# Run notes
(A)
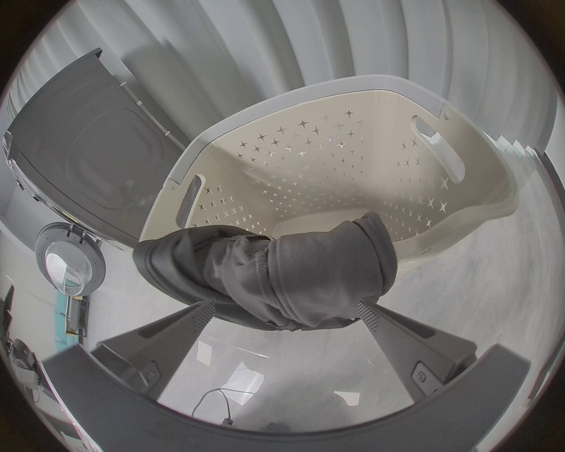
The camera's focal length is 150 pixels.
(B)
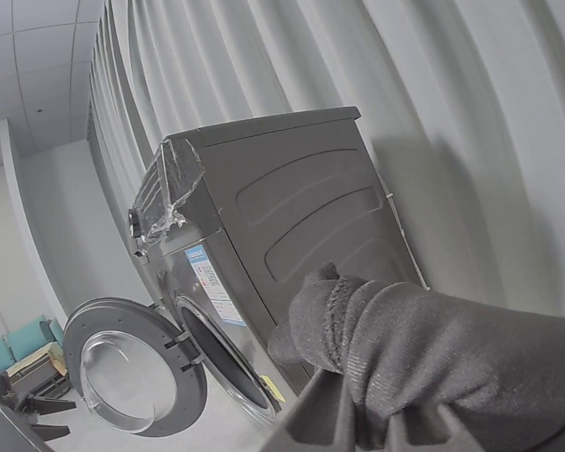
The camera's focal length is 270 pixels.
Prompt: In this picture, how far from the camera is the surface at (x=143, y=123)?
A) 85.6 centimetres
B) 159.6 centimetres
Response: B)

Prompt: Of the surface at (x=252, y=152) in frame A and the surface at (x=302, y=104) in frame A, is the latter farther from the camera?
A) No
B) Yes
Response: A)

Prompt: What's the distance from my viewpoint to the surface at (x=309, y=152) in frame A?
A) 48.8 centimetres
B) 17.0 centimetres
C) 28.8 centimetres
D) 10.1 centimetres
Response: C)

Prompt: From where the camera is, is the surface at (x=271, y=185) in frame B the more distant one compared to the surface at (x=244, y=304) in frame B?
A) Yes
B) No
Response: A)

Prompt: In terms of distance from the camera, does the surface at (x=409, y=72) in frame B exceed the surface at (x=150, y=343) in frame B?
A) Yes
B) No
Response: B)

